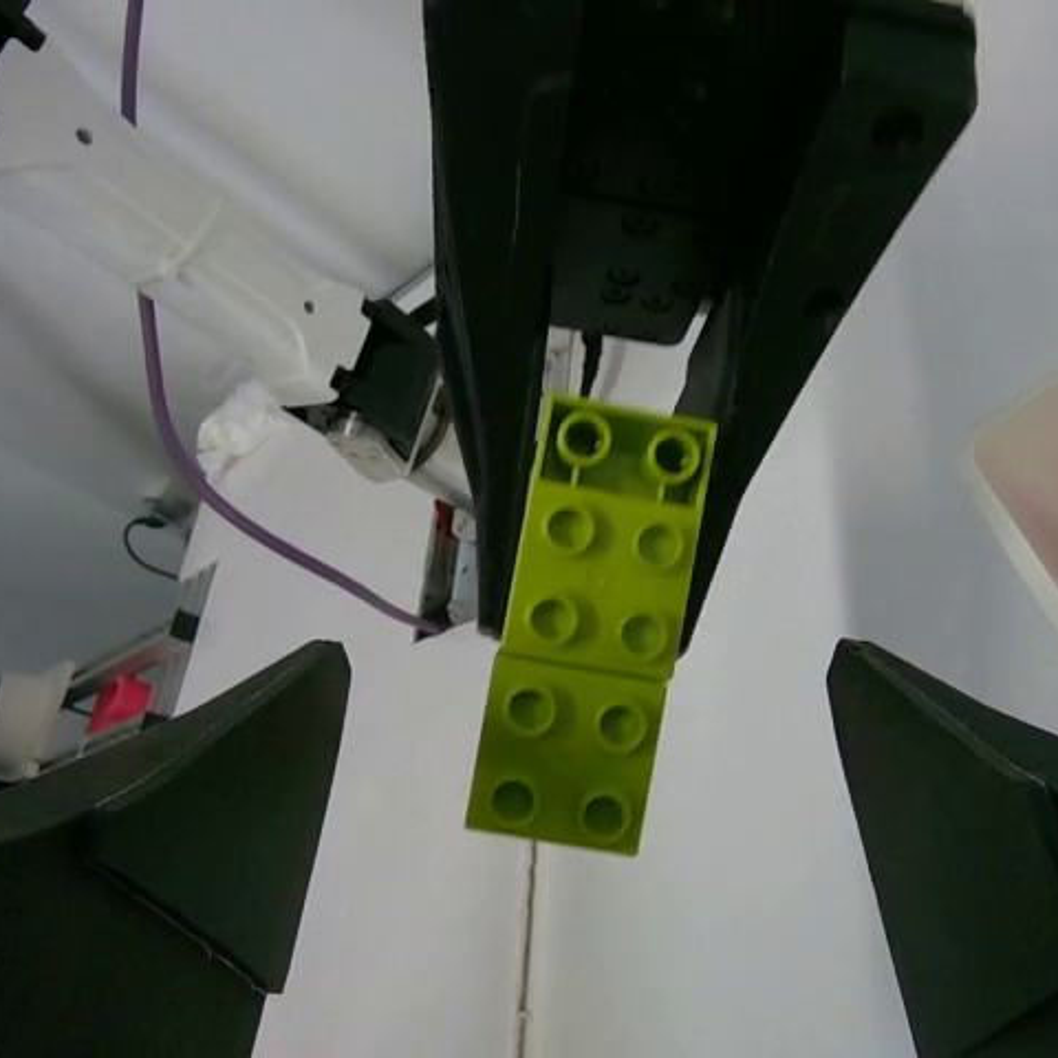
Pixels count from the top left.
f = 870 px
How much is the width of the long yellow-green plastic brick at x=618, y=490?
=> 3.1 cm
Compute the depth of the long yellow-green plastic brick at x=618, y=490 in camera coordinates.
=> 16.0 cm
